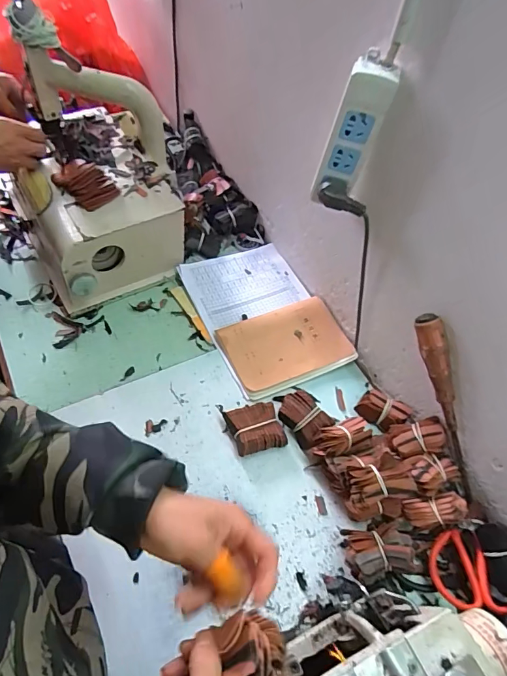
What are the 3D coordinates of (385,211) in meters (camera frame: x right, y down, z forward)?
(0.169, -0.164, 0.595)

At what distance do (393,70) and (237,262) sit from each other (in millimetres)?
411

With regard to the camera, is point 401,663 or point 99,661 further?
point 401,663

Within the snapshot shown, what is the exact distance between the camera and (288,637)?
1.624 ft

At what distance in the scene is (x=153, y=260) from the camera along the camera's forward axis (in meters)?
0.749

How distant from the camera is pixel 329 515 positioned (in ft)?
1.949

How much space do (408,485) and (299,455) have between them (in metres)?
0.156

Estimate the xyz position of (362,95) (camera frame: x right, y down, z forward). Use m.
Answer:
(0.114, -0.262, 0.497)

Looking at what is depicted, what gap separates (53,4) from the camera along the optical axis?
0.931 metres

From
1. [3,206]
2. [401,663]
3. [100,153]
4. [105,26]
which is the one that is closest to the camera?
[401,663]

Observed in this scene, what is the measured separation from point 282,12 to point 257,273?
409mm

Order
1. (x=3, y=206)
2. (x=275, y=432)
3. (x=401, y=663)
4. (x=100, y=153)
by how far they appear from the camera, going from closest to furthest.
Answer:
(x=401, y=663), (x=275, y=432), (x=100, y=153), (x=3, y=206)

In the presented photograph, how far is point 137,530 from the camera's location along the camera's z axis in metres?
0.322

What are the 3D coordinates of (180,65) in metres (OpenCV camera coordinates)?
(-0.167, -0.586, 0.940)

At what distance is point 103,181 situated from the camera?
68.3 cm

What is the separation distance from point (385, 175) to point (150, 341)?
0.427 metres

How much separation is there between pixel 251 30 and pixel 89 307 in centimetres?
53.9

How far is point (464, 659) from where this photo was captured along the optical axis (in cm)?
39.3

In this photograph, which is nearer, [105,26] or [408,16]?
[408,16]

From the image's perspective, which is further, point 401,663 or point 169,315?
point 169,315

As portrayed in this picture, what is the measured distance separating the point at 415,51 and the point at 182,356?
0.486 m

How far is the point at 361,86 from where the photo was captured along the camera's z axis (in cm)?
49.0

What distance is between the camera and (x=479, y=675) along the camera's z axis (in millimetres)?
386
